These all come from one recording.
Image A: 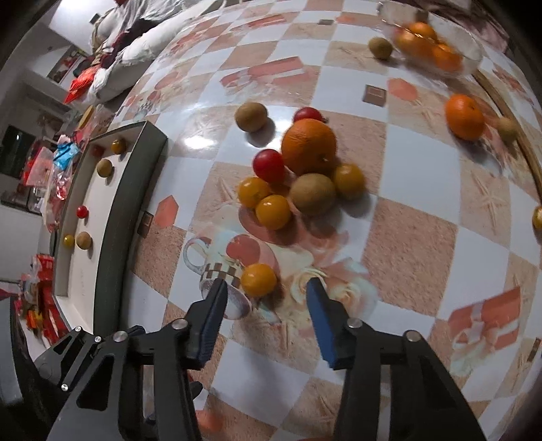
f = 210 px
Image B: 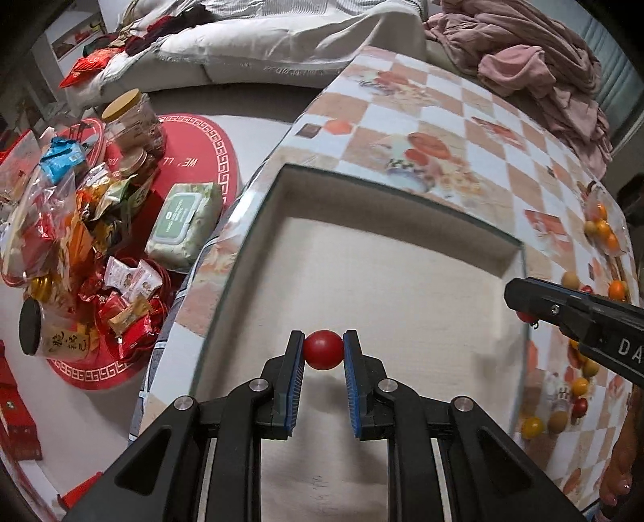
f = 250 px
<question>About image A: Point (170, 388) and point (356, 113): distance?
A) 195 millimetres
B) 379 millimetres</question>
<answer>A</answer>
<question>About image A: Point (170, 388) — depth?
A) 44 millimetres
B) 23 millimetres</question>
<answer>A</answer>
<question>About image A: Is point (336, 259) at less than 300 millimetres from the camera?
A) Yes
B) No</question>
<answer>A</answer>
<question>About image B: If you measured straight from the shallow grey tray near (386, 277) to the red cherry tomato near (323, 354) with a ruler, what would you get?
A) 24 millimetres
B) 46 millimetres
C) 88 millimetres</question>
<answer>C</answer>
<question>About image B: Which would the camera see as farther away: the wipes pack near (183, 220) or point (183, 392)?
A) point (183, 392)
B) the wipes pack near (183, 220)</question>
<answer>B</answer>
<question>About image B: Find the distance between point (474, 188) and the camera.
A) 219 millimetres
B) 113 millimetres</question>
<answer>A</answer>
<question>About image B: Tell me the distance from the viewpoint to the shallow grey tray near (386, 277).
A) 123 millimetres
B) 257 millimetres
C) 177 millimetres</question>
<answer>C</answer>
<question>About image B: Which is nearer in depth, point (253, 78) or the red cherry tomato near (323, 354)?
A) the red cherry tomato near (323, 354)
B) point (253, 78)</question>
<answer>A</answer>
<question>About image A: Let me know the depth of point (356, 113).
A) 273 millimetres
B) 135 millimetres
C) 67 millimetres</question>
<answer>B</answer>
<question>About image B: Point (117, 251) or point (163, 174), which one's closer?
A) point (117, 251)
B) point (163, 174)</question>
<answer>A</answer>
